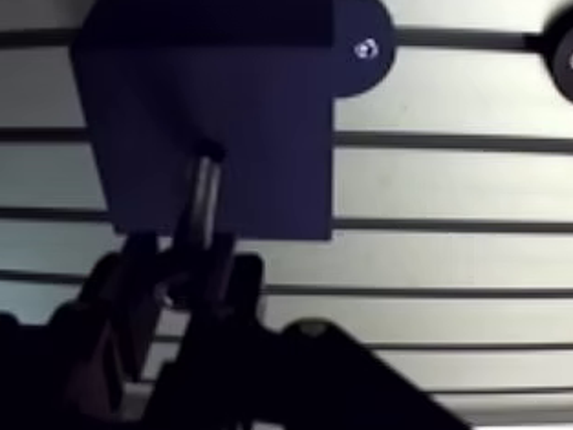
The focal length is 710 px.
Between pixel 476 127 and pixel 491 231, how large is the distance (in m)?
0.065

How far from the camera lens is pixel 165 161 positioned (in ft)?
0.696

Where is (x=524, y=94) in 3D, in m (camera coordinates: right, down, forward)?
(0.095, -0.048, 0.267)

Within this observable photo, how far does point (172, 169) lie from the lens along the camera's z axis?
0.700 ft

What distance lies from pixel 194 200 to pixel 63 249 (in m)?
0.188

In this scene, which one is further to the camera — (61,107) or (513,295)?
(513,295)

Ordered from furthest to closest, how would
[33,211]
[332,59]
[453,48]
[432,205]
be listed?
[33,211] > [432,205] > [453,48] > [332,59]

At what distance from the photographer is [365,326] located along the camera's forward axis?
0.381 meters

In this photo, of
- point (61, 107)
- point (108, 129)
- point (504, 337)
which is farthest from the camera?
point (504, 337)

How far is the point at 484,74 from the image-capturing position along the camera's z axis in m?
0.262

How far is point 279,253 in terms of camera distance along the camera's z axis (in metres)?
0.343

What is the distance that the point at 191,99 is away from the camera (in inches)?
7.69

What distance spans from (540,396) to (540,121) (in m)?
0.229

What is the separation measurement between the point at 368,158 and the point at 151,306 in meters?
0.155

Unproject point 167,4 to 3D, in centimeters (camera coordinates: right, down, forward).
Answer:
(-3.6, -6.2, 20.1)

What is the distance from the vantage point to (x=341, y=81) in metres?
0.256

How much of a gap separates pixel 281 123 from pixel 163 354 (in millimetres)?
246

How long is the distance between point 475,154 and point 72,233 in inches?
7.77

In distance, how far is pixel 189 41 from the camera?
0.609ft

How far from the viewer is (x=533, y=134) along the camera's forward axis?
0.280 m

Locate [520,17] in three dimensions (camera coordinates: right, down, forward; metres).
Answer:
(0.086, -0.073, 0.242)

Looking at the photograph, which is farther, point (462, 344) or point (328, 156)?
point (462, 344)
